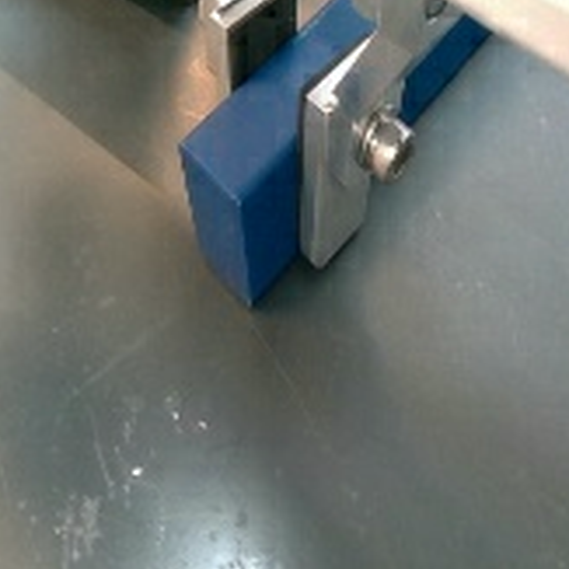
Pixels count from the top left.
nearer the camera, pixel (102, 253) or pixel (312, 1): pixel (102, 253)
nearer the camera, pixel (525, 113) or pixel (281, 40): pixel (281, 40)
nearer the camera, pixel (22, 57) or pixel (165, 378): pixel (165, 378)
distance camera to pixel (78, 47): 0.19 m
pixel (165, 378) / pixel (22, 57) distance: 0.11 m
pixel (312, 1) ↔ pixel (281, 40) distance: 0.06 m
